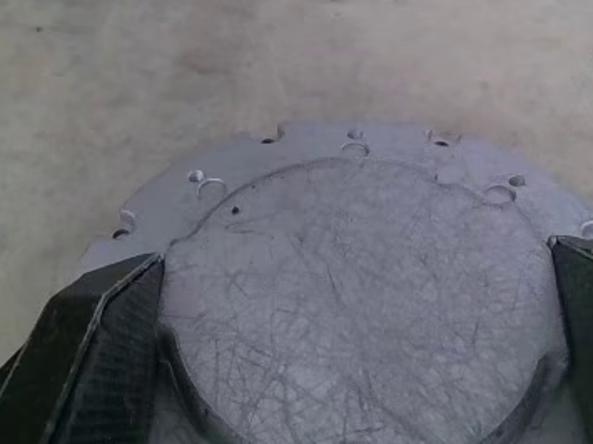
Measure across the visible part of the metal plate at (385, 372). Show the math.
Actual span ~ 5.7 cm
Endpoints: (158, 394), (565, 355)
Apparent span = sqrt((565 - 158)**2 + (394 - 355)**2) = 409 px
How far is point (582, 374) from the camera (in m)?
0.09
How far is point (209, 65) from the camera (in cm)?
16.2
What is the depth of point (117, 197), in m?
0.14
